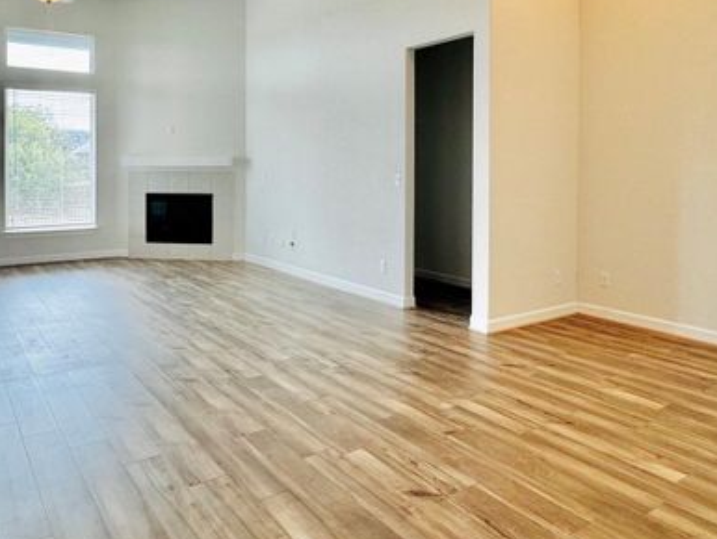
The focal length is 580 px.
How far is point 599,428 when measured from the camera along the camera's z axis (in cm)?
315

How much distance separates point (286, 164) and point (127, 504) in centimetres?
520

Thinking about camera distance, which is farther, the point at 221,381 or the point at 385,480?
the point at 221,381

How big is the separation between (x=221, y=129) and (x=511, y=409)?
20.7 ft

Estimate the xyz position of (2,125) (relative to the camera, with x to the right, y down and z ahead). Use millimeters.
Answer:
(-4791, -1990, 7453)

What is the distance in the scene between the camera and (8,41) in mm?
7336

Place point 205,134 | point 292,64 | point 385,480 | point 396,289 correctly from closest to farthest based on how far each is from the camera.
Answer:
point 385,480 → point 396,289 → point 292,64 → point 205,134

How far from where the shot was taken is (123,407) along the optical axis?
336cm

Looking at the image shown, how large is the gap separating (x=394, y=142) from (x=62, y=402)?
3442 millimetres

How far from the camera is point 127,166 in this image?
8.28 m

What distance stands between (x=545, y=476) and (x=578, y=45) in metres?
3.92

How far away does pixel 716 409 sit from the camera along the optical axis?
3.38 meters

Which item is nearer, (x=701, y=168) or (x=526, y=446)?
(x=526, y=446)

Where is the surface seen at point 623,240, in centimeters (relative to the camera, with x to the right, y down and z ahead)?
(226, -30, 500)

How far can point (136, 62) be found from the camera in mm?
8119

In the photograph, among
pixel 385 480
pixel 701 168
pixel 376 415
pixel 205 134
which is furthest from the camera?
pixel 205 134

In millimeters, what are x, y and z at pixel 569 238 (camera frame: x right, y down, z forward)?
(1901, -335, 5259)

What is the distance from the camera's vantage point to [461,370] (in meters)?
3.97

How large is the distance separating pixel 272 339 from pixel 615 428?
2500 millimetres

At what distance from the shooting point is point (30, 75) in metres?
7.53

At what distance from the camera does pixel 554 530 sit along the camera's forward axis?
7.63 feet

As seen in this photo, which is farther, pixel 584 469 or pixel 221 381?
pixel 221 381

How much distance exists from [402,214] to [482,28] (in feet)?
6.03
